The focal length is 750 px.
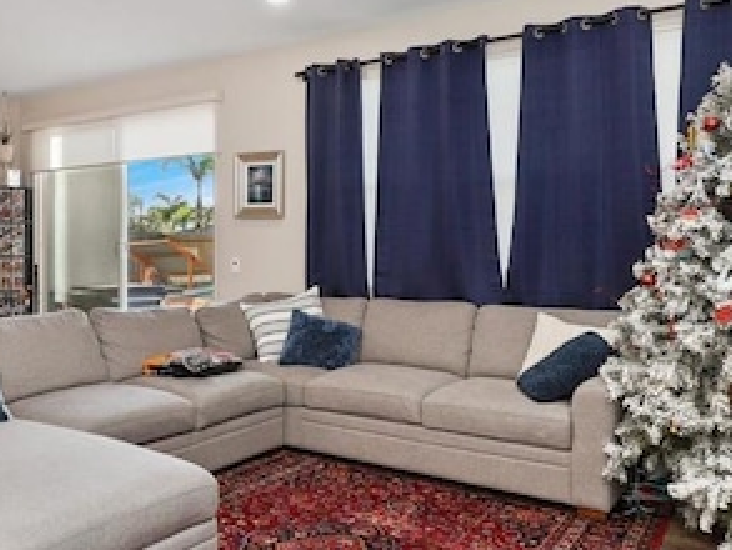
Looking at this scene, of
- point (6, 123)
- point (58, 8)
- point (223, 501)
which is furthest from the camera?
point (6, 123)

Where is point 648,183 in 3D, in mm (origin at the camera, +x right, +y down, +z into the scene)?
(1400, -478, 4167)

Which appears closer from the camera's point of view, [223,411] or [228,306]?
[223,411]

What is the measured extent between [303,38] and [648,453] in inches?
131

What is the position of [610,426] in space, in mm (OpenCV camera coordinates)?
(1011, 643, 3506)

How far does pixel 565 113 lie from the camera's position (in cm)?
435

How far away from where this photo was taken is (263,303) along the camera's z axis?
4.82 meters

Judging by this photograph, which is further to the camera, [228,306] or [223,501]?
[228,306]

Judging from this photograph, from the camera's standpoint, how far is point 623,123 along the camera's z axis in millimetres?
4195

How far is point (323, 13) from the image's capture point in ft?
15.2

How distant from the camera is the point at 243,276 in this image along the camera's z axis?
5569 mm

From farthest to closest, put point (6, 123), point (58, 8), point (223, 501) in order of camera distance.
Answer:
point (6, 123) > point (58, 8) > point (223, 501)

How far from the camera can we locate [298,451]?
4.30 metres

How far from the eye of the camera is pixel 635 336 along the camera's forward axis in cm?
340

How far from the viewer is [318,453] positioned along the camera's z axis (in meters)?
4.23

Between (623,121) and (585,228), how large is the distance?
589 millimetres

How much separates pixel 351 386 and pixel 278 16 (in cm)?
233

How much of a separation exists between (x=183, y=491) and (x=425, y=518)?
1.41 m

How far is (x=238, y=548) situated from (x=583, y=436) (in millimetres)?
1594

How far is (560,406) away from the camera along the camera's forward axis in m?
3.71

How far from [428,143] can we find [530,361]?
1507 mm

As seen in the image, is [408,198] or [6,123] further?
[6,123]

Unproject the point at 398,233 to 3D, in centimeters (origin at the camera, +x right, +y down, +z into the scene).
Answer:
(17, -27, 489)
